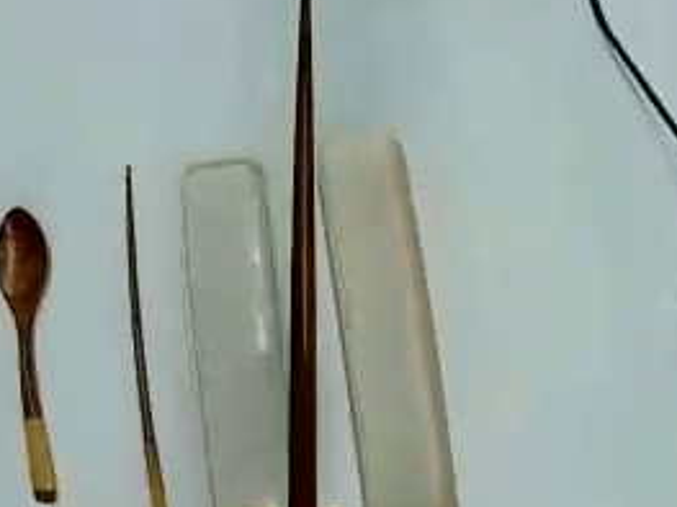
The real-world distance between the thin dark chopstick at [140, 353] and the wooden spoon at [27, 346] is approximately 76 millimetres.
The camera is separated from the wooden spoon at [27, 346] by 296 millimetres.
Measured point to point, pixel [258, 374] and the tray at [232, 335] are 28 millimetres apart.
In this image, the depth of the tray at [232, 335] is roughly 317 millimetres.
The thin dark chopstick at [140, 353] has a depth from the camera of 309 millimetres.
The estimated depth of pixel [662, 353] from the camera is 346 millimetres.
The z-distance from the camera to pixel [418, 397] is 321 millimetres.
